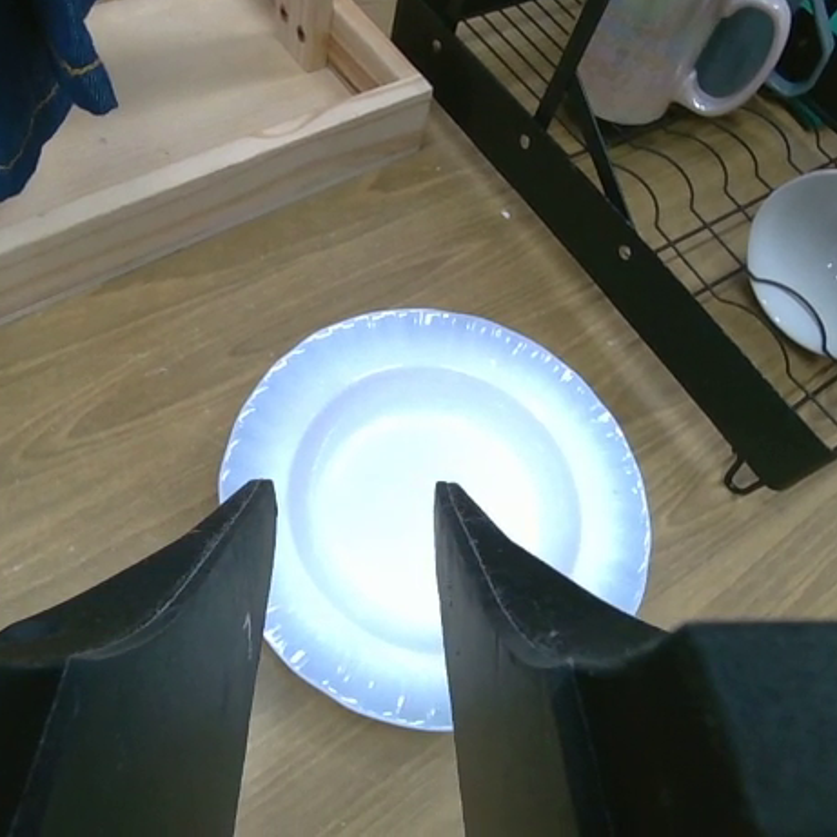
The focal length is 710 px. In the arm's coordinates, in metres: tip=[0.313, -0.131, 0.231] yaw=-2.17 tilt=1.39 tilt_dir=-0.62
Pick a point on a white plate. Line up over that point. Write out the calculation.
White plate: at (416, 422)
Spot straight below the gripper: (312, 654)
Error right in the image ~ 0.049 m
Error up in the image ~ 0.120 m
Image right, in the arm's axes = (cos(yaw), sin(yaw)) = (cos(-2.17), sin(-2.17)) = (-0.564, -0.826)
Image up, in the arm's axes = (-sin(yaw), cos(yaw)) = (0.826, -0.564)
Move = error right * image right + error up * image up = 0.049 * (-0.564, -0.826) + 0.120 * (0.826, -0.564) = (0.071, -0.108) m
New position = tip + move = (0.313, -0.131) + (0.071, -0.108) = (0.384, -0.239) m
Distance to move = sqrt(0.071**2 + (-0.108)**2) = 0.129 m
Lined up already (within 0.02 m)? 0.129 >= 0.02, so no
